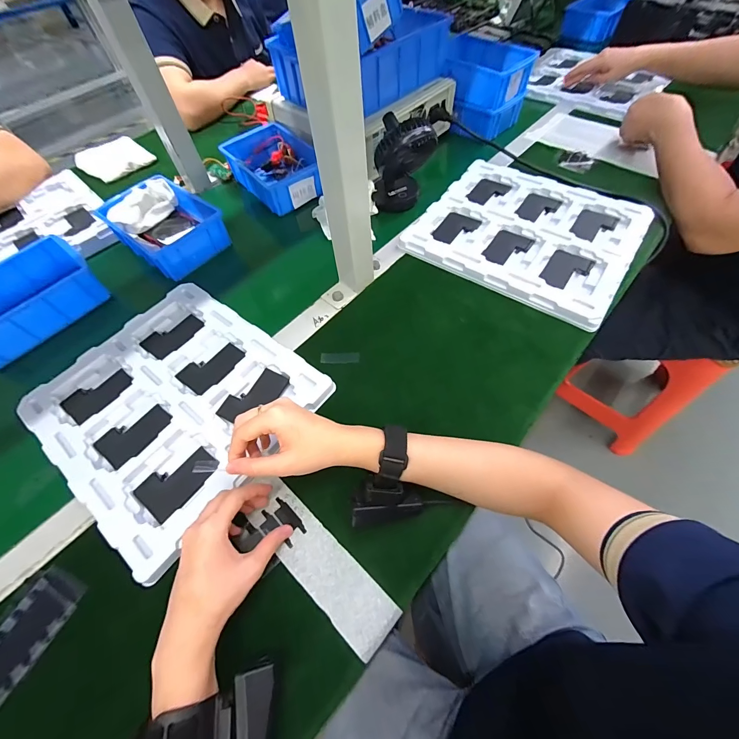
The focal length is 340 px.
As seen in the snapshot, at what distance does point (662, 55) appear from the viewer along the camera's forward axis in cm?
69.1

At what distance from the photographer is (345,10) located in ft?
0.88

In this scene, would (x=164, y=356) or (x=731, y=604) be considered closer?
(x=731, y=604)

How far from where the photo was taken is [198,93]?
0.79 meters

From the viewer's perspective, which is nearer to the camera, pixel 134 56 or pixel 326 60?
pixel 326 60

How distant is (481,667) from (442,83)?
0.99 meters

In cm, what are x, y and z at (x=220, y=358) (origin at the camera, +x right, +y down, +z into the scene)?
(-20.2, -1.5, 45.4)

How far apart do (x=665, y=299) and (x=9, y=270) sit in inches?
44.21

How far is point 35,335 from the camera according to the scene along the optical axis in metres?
0.48

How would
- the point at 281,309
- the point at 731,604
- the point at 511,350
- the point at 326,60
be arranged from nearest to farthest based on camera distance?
the point at 731,604 → the point at 326,60 → the point at 511,350 → the point at 281,309

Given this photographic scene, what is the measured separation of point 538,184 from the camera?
0.59 meters

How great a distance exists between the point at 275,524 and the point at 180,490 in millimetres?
113

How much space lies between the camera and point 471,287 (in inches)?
19.91

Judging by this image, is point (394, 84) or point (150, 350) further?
point (394, 84)

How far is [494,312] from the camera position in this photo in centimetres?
47.8

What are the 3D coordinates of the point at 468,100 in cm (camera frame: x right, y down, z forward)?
(19.8, -53.9, 67.3)

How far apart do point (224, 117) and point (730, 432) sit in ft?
5.85

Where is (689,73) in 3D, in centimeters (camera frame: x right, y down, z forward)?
(70.8, -65.6, 74.3)

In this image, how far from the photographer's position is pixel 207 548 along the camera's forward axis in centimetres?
28.2

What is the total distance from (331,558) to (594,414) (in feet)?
3.38

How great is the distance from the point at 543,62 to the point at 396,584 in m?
1.22

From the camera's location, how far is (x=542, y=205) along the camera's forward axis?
57.5 centimetres

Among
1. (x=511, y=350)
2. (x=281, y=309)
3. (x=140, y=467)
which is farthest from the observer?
(x=281, y=309)
